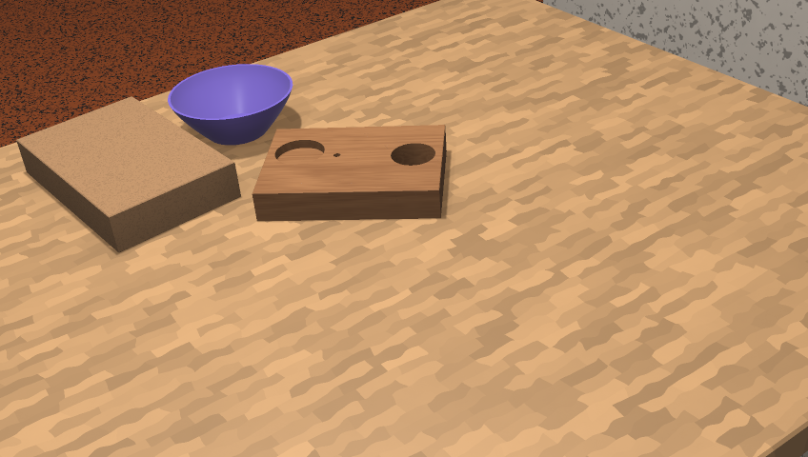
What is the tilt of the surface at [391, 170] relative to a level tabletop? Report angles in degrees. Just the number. 0
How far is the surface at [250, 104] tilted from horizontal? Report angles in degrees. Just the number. 50
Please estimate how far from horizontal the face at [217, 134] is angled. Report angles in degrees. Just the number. 53
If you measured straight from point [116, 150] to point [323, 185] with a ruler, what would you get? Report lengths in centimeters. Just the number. 21
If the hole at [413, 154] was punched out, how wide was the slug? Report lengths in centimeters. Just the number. 4
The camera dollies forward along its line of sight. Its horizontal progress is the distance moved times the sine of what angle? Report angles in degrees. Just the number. 56
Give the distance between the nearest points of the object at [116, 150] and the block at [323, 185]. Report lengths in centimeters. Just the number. 2
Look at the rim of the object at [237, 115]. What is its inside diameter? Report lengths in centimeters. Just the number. 12
